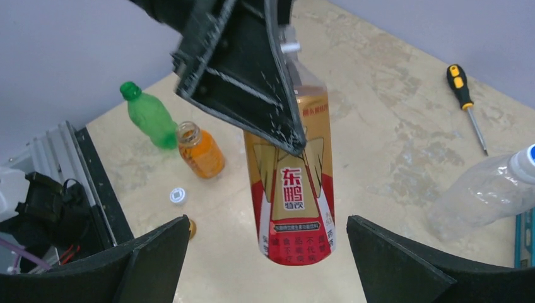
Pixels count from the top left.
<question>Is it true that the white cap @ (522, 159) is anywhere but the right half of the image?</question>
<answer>no</answer>
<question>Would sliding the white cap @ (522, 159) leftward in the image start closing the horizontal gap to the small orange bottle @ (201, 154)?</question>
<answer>yes</answer>
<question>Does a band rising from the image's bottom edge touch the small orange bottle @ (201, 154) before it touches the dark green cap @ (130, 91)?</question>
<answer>yes</answer>
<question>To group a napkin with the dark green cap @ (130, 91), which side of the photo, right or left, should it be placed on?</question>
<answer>left</answer>
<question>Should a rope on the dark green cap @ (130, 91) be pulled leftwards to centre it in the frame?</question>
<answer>no</answer>
